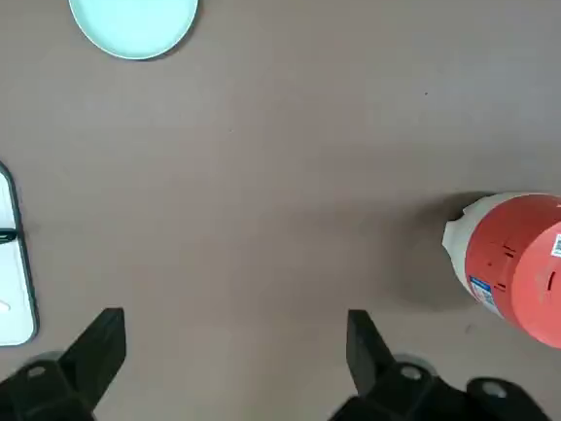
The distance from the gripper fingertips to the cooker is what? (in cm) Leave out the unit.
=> 41.3
